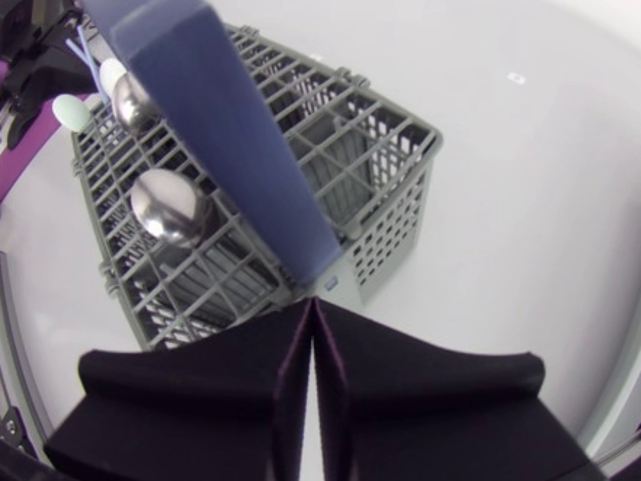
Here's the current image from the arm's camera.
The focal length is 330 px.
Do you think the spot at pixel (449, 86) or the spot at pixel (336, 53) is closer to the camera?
the spot at pixel (449, 86)
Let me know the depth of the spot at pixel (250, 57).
0.176 m
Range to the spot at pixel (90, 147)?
0.167 m
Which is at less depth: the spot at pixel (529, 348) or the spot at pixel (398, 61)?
the spot at pixel (529, 348)
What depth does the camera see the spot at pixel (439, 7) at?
0.359 m
